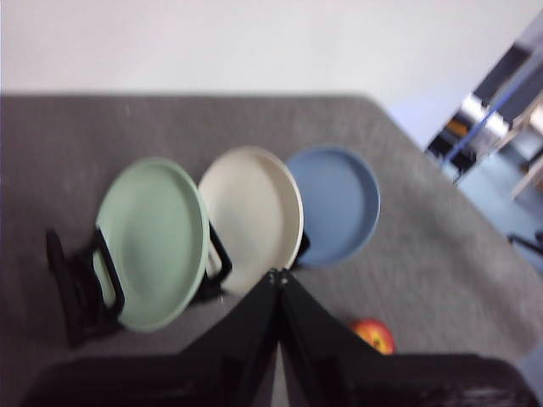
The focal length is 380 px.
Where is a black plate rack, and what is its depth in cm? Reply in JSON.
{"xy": [76, 285], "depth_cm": 47.6}
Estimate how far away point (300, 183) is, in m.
0.640
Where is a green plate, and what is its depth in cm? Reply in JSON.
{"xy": [153, 241], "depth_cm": 46.5}
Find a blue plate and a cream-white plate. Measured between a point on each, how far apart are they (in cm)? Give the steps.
Blue plate: at (335, 203), depth: about 61.8 cm
Cream-white plate: at (253, 217), depth: about 53.8 cm
Difference in the image plane: about 12.9 cm
Depth difference = 61.8 - 53.8 = 8.0 cm
Straight-line distance = sqrt(difference in the image plane^2 + depth difference^2) = sqrt(12.9^2 + 8.0^2) = 15.2 cm
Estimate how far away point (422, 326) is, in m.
0.667
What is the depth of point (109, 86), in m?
0.734
